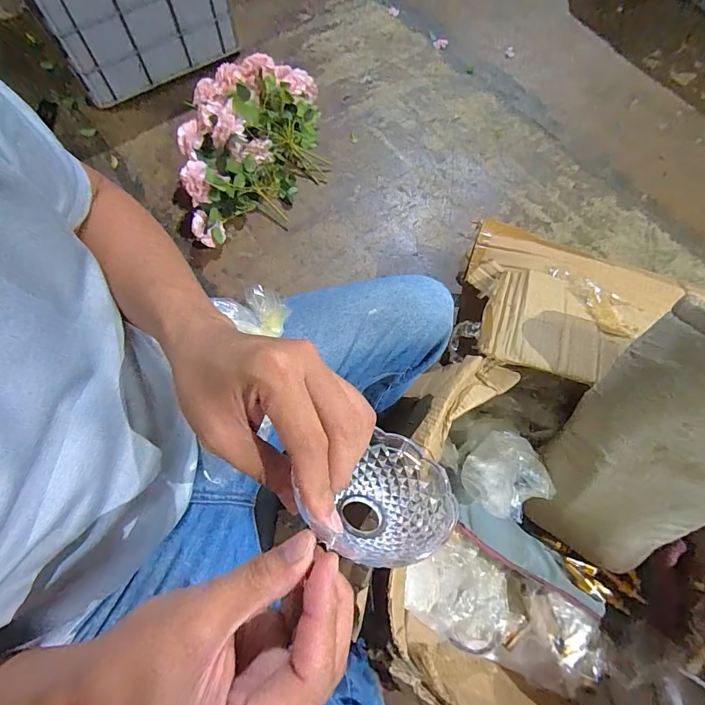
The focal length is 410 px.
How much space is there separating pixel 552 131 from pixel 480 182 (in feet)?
1.165

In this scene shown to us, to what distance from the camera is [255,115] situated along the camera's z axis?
3.928 ft

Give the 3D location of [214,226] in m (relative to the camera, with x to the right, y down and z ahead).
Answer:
(-0.370, -0.339, 1.112)

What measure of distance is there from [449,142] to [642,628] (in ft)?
4.351

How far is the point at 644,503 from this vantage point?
2.078 feet

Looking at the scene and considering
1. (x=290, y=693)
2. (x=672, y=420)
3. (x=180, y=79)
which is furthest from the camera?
(x=180, y=79)

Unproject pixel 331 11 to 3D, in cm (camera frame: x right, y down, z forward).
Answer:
(-7.6, -127.1, 154.4)

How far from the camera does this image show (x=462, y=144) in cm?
132.4

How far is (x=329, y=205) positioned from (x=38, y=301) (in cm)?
105.3

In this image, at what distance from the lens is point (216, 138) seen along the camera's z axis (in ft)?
3.611

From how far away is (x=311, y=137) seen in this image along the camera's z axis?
51.37 inches

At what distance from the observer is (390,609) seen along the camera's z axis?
49.7 cm

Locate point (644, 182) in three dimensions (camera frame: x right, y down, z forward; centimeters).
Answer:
(96.9, -56.4, 137.1)

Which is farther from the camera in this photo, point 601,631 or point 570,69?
point 570,69

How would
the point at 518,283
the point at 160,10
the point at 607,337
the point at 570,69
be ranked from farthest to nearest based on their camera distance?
the point at 570,69, the point at 160,10, the point at 518,283, the point at 607,337

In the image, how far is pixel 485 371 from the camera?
0.673 metres

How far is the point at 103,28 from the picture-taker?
116.7cm

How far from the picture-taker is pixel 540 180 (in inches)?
51.04

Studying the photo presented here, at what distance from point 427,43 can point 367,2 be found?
289 millimetres

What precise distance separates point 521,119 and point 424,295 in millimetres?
1212

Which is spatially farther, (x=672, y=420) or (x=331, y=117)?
(x=331, y=117)

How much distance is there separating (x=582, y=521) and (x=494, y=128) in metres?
1.227

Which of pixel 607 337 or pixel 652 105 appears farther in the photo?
pixel 652 105
